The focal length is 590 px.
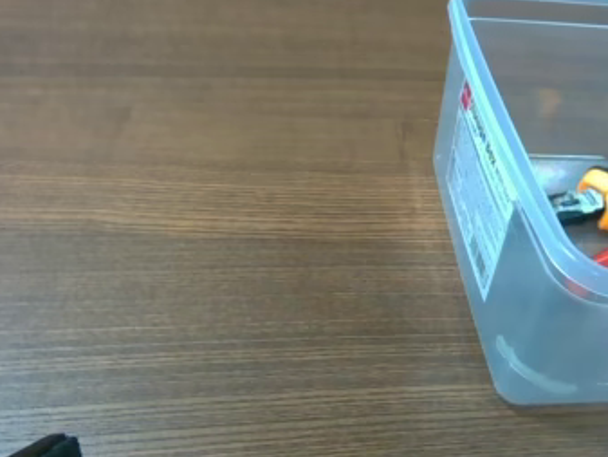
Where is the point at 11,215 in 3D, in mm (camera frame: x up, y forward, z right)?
(6, 299, -140)

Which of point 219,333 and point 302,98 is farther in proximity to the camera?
point 302,98

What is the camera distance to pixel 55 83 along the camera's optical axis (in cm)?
37.5

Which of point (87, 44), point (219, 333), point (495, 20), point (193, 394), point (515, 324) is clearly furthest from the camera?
point (87, 44)

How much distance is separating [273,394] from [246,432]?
1.9 centimetres

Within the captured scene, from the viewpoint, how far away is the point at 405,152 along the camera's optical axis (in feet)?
1.128

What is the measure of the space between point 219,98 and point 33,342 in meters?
0.185

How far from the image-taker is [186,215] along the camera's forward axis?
303mm

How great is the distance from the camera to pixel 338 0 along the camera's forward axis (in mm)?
468

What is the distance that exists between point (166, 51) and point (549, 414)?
0.323 m

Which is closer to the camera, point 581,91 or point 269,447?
point 269,447

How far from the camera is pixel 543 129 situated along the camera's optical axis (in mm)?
334

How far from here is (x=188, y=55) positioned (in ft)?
1.322

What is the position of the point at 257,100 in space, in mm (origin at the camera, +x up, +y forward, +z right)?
(79, 372, -28)

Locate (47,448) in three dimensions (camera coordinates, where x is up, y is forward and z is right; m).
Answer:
(-0.033, 0.089, -0.038)

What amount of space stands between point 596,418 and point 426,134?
0.192m

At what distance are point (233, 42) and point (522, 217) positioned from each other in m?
0.286

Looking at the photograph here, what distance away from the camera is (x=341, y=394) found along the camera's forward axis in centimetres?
23.7

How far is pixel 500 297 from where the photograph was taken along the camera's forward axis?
0.222 metres

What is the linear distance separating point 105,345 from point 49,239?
0.227ft

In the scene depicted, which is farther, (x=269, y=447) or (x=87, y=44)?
(x=87, y=44)

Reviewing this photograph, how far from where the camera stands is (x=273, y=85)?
38.4 centimetres

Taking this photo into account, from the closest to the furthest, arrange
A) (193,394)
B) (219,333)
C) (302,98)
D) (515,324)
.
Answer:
(515,324), (193,394), (219,333), (302,98)
